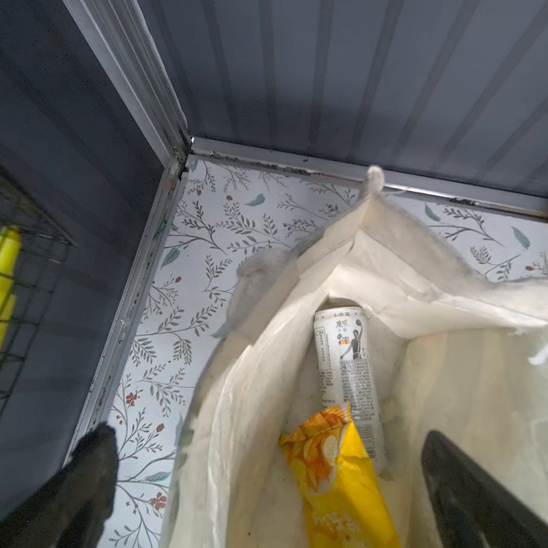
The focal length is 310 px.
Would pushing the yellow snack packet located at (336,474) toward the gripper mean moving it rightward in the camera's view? no
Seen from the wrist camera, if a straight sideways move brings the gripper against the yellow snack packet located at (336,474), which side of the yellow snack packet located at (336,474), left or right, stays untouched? right
